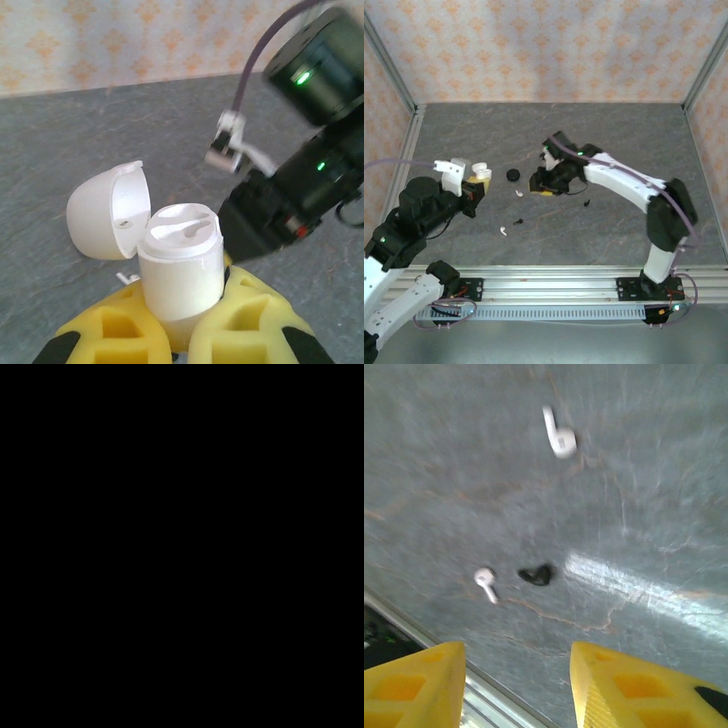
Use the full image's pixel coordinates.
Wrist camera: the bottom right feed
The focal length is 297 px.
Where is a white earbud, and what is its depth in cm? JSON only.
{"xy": [558, 434], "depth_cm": 19.8}
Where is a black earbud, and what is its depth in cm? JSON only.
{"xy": [536, 574], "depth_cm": 23.8}
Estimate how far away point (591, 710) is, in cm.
7.0
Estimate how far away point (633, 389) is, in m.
0.167
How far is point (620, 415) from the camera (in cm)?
17.5
